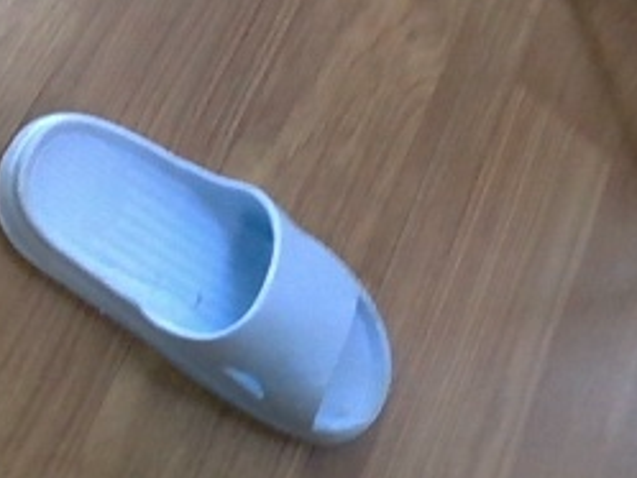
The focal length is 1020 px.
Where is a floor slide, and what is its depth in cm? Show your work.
Location: (193, 274)
Edges: (15, 134), (386, 399)
Apparent span = sqrt((386 - 15)^2 + (399 - 134)^2) = 456 px
True span: about 24.4 cm
Distance from the camera = focal length * true span / apparent span = 1020 * 24.4 / 456 = 54.6 cm
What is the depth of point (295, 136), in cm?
59.8
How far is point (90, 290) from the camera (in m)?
0.510
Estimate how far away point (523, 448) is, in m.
0.646
